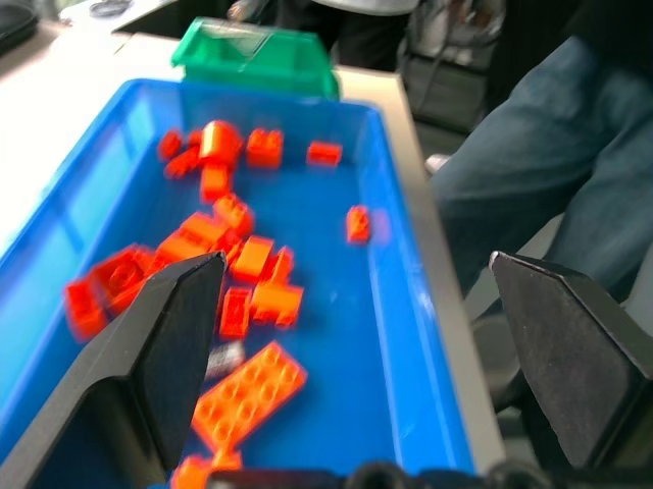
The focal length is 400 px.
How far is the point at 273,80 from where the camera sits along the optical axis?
0.364 metres

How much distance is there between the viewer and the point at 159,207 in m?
0.304

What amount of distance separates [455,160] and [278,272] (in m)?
0.520

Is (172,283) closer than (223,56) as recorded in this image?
Yes

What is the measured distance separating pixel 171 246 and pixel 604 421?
0.810 feet

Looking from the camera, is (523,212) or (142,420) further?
(523,212)

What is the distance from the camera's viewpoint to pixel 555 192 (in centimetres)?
63.5

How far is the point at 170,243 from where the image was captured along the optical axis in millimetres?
261

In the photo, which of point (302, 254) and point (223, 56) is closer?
point (302, 254)

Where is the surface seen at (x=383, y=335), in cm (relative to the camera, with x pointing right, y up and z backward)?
(3.6, -5.4, -25.2)

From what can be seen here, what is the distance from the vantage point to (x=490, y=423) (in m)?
0.226

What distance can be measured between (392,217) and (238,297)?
110 millimetres

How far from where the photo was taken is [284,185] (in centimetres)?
34.4

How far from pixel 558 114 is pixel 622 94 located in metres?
0.075

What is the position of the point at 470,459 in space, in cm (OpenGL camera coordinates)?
(5.8, -8.4, -15.9)

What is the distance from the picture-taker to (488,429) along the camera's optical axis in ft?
0.735

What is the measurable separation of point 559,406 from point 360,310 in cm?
19.5

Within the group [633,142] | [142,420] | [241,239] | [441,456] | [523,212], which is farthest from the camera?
[523,212]

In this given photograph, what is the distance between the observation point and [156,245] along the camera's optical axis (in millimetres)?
277

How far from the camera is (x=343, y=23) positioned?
35.76 inches

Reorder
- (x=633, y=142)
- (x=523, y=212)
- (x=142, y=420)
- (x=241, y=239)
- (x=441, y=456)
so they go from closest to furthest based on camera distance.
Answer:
(x=142, y=420), (x=441, y=456), (x=241, y=239), (x=633, y=142), (x=523, y=212)

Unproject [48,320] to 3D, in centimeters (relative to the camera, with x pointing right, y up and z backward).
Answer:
(-15.3, -3.9, -21.9)

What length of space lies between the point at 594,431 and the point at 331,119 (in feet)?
1.090
